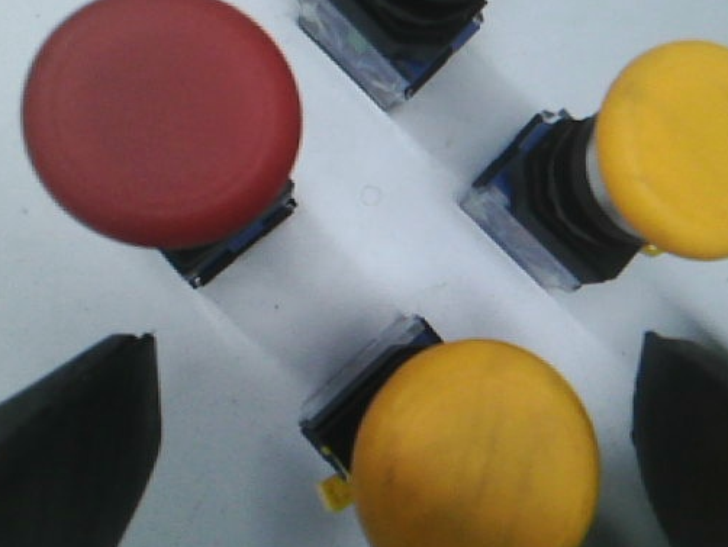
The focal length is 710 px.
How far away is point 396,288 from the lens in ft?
0.60

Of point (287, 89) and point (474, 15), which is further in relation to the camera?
point (474, 15)

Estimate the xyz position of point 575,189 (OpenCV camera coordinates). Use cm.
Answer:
(4.2, -1.7, 13.8)

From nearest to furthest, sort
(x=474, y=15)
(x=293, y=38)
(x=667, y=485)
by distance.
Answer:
(x=667, y=485) → (x=474, y=15) → (x=293, y=38)

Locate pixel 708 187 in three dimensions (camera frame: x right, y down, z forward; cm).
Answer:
(5.8, -1.4, 11.7)

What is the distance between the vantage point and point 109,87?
10.0 cm

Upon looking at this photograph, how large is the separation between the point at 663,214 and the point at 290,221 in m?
0.09

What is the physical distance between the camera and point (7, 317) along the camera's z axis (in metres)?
0.17

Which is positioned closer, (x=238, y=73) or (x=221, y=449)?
(x=238, y=73)

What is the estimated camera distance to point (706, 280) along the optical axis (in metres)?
0.20

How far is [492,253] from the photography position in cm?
18.8

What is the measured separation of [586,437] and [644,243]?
4.4 centimetres

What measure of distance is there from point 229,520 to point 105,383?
0.306ft

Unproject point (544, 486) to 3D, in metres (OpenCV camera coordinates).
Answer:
(0.027, 0.032, 0.107)

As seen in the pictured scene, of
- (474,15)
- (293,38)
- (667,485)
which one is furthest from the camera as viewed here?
(293,38)

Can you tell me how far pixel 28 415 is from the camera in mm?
77

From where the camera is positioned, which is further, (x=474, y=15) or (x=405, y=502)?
(x=474, y=15)

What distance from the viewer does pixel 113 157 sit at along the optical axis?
0.327ft

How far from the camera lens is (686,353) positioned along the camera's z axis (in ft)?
0.31

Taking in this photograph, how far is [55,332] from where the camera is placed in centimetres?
16.8

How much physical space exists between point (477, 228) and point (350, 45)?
0.190ft

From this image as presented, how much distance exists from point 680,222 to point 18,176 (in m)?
0.14

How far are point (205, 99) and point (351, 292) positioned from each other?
8.6 cm
